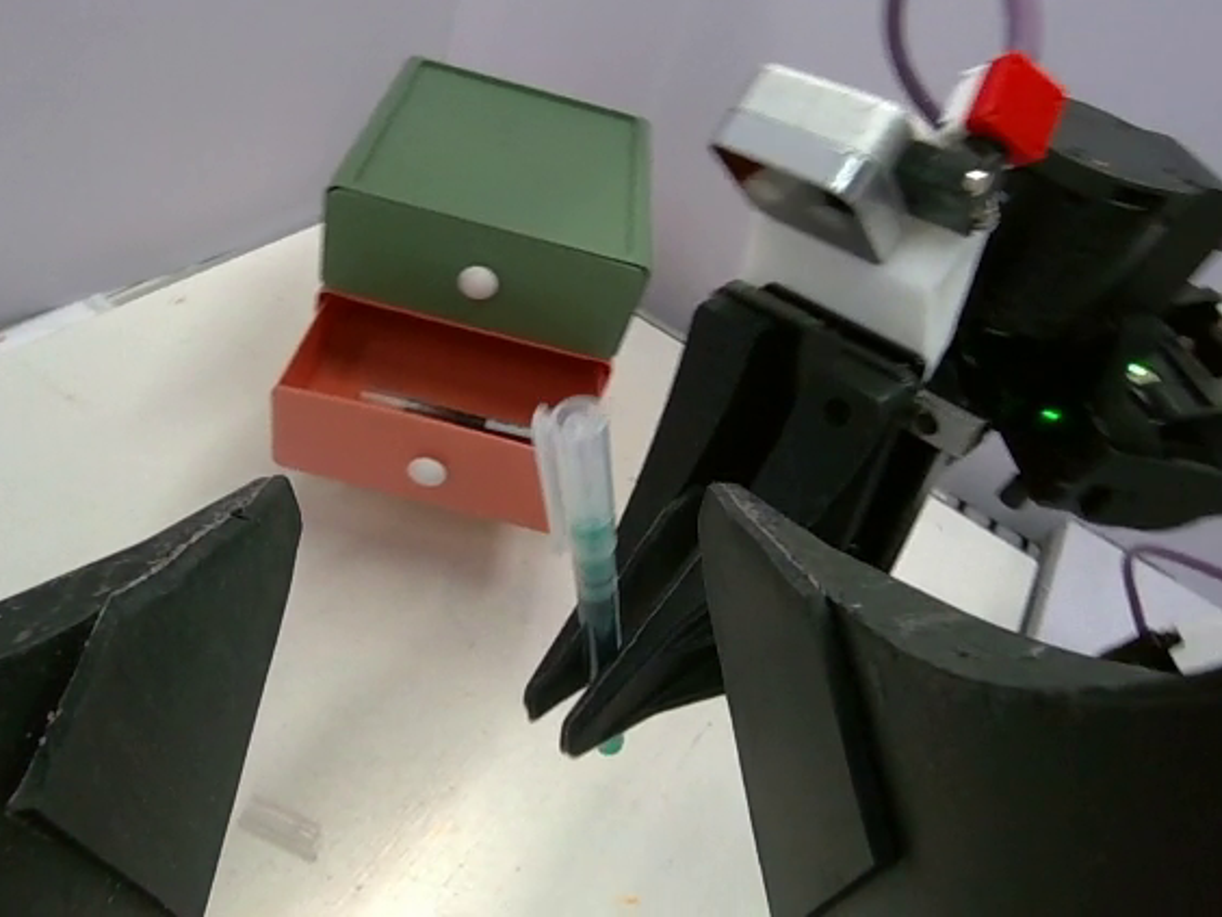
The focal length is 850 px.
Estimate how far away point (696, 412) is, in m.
0.229
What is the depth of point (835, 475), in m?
0.204
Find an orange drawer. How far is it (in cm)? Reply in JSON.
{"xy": [360, 347], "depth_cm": 58.6}
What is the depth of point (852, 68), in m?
0.680
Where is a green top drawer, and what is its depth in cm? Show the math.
Pixel: (486, 202)
Endpoints: (343, 165), (648, 247)
Apparent size = √((648 − 343)² + (247 − 165)²) = 316 px
Physical size ≈ 18.2 cm
Distance from the camera = focal length × physical size / apparent size = 850 × 18.2 / 316 = 49.0 cm
